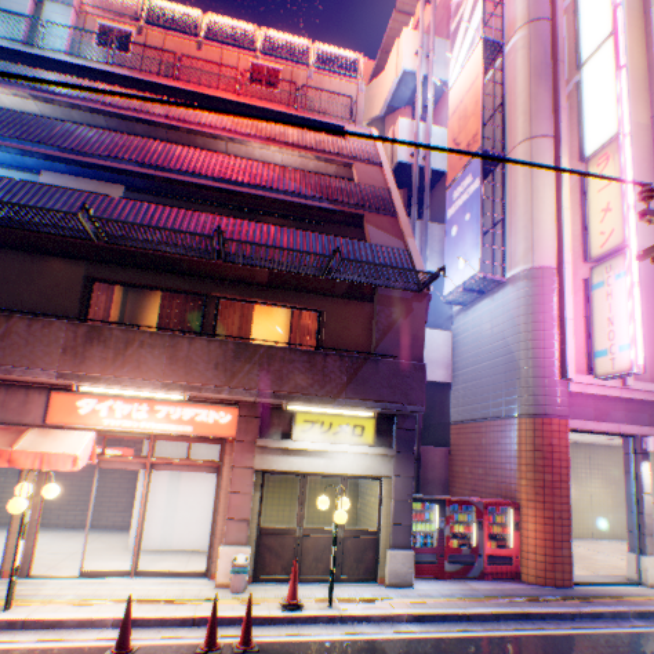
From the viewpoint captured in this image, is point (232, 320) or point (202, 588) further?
point (232, 320)

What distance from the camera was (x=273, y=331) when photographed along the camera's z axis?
12.3 meters

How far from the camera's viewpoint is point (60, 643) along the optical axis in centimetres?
681

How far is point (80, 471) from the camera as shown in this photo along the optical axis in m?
15.1

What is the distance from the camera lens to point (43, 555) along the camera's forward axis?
11213 mm

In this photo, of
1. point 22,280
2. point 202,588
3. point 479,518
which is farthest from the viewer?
point 479,518

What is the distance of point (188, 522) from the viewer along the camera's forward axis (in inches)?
500

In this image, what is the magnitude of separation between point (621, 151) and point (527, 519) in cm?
1074

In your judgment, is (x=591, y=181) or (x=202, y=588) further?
(x=591, y=181)

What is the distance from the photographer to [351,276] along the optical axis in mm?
11130

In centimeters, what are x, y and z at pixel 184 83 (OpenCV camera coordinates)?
(-585, -993, 1963)

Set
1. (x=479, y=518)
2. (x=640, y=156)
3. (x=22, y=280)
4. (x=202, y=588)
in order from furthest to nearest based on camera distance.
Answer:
(x=640, y=156), (x=479, y=518), (x=22, y=280), (x=202, y=588)

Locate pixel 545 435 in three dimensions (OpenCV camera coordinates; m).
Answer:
(6.17, 3.08, 11.94)

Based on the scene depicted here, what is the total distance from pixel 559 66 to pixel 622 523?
19509 mm

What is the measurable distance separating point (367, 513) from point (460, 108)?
15466 millimetres

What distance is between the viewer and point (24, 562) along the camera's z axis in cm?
939

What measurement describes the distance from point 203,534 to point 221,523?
3226 millimetres

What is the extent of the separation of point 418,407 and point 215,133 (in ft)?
38.5

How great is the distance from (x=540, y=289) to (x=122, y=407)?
11878 mm

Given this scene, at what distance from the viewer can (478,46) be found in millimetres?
17098

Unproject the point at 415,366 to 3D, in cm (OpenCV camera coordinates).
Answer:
(220, 101, 1070)

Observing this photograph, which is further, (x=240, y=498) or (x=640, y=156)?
(x=640, y=156)

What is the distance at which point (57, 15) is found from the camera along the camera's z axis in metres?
18.7
